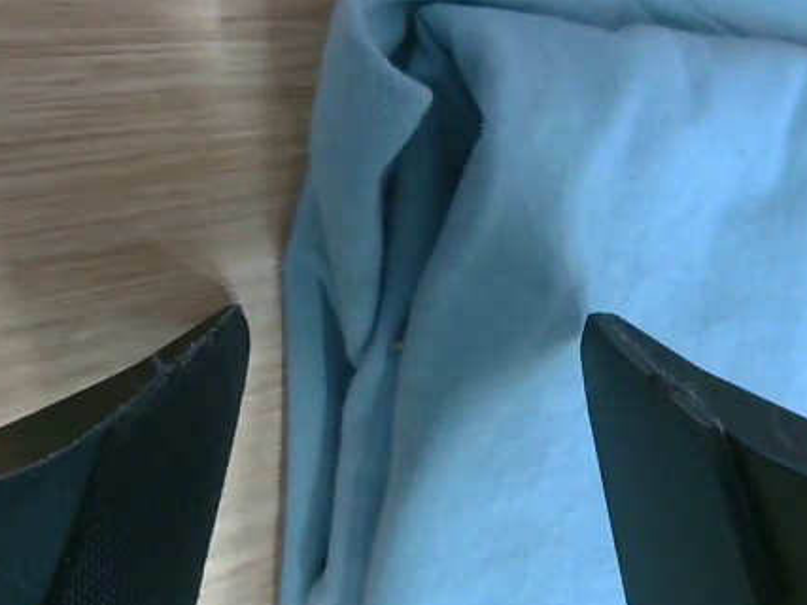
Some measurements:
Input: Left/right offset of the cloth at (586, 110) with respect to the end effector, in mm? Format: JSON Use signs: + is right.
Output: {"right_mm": 33}
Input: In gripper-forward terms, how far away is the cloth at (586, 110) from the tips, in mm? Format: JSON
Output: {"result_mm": 26}
